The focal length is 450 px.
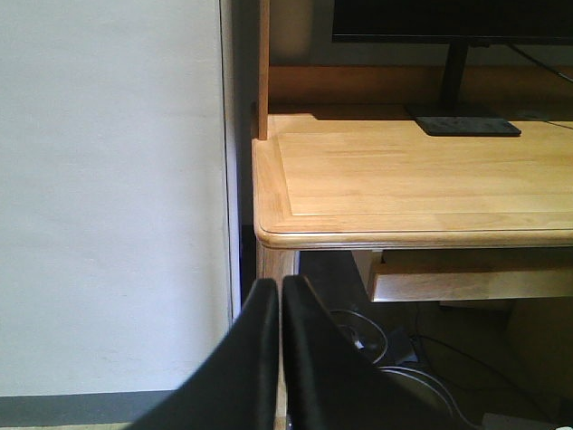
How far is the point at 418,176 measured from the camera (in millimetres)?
661

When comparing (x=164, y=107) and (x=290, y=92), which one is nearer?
(x=164, y=107)

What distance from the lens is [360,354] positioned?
83 mm

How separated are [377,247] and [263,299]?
0.448 m

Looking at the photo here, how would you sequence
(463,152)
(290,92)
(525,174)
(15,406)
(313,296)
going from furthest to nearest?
(15,406) > (290,92) > (463,152) > (525,174) > (313,296)

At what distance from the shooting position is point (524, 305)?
1.322m

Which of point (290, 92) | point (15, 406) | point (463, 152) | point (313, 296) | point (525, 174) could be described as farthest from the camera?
point (15, 406)

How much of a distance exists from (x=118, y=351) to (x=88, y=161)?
17.24 inches

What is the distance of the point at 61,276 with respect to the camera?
86.5 cm

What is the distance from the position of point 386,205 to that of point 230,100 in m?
0.350

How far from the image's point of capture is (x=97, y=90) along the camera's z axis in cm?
69.5

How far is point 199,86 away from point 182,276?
1.249 ft

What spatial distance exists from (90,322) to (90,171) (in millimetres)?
342

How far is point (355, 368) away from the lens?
7.6cm

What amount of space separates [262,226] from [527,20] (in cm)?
62.4

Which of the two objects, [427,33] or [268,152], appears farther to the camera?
[427,33]

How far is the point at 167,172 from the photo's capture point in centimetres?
77.7

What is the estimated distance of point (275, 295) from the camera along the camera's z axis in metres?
0.105

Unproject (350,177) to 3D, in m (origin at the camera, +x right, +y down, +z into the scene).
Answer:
(0.093, -0.054, 0.650)

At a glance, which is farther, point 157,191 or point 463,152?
point 157,191

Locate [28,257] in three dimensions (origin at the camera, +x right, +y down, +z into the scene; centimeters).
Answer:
(-48.1, 7.9, 83.9)

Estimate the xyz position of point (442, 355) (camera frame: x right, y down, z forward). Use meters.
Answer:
(0.446, 0.402, 1.329)

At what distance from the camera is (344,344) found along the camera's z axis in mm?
85
